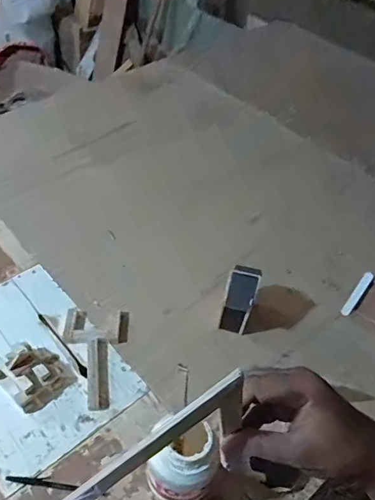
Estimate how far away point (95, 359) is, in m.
0.760
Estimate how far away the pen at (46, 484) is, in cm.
64.2
